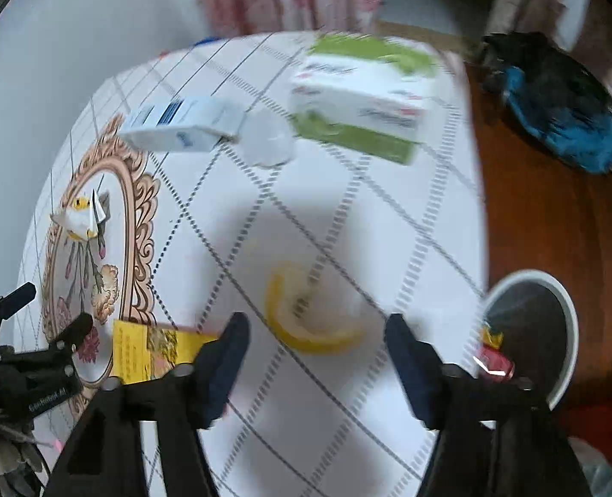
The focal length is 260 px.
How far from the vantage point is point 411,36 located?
842 millimetres

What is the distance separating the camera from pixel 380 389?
0.135 meters

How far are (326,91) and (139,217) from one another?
17.4 cm

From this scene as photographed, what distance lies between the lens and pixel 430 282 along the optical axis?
148mm

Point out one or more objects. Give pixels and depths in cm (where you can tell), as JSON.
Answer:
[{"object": "yellow peel", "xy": [299, 338], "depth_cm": 14.7}, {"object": "red can", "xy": [494, 366], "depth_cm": 36.4}, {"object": "white-rimmed bin", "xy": [569, 331]}]

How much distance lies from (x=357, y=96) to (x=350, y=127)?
28 mm

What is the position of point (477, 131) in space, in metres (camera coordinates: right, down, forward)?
(0.550, -0.383, 0.662)

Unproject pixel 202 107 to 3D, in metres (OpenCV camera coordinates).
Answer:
(-0.081, -0.109, 0.172)

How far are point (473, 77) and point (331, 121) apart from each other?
1062 mm

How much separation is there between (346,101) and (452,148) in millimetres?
94

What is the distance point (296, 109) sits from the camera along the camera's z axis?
0.161 metres

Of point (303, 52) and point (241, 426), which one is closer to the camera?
point (241, 426)

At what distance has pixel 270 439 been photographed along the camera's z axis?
0.134 m

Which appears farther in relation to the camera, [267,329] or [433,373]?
[267,329]

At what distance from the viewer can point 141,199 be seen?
19.4 cm

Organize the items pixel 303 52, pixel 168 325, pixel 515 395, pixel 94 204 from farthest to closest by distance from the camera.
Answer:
pixel 303 52 > pixel 94 204 > pixel 168 325 > pixel 515 395

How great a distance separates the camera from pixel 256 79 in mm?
214

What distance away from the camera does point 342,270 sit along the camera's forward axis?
15.7cm
